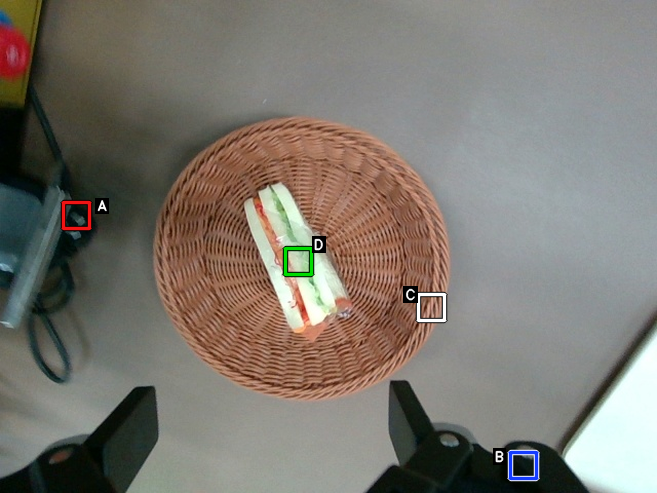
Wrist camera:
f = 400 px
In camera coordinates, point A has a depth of 41.6 cm.
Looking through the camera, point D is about 34.7 cm away.
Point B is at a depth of 9.4 cm.
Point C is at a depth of 39.7 cm.
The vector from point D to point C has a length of 14.6 cm.
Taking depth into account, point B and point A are 45.9 cm apart.
